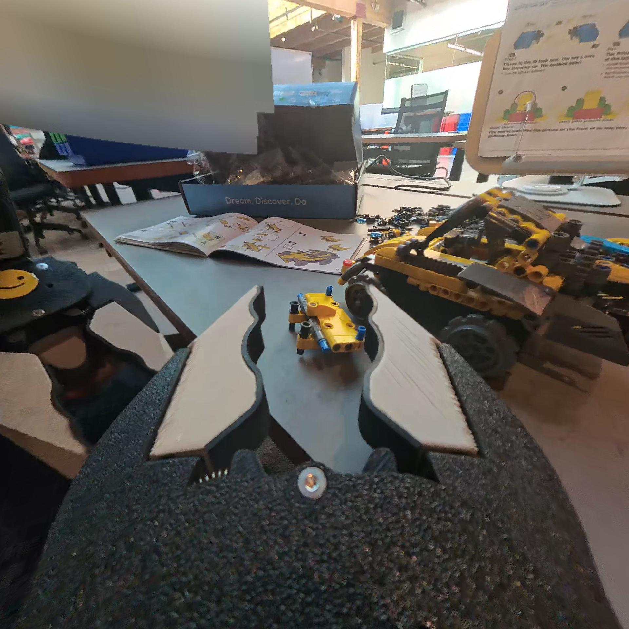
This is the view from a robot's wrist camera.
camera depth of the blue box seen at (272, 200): 45.8cm.
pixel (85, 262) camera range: 220.9cm.
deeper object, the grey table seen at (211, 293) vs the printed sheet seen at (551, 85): The printed sheet.
